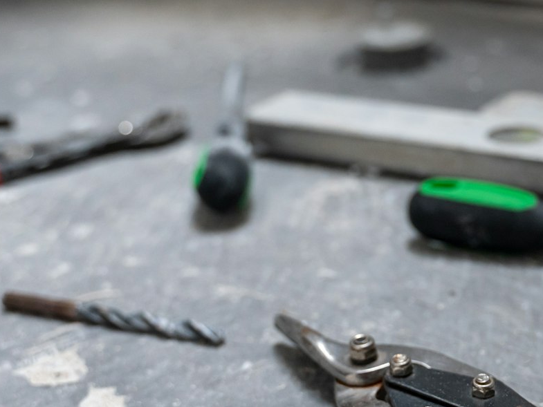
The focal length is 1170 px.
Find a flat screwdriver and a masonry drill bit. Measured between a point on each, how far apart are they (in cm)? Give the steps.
Flat screwdriver: pixel (226, 150), depth ≈ 65.4 cm
Masonry drill bit: pixel (111, 319), depth ≈ 54.9 cm
Gap across the image ≈ 9.6 cm
Depth gap = 65.4 - 54.9 = 10.5 cm
Straight-line distance = √(gap across the image² + depth gap²) = √(9.6² + 10.5²) = 14.2 cm
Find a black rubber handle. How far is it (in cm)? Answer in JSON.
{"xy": [519, 221], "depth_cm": 57.2}
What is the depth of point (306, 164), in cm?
71.8
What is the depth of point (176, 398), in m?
0.50
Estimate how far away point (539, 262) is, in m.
0.58
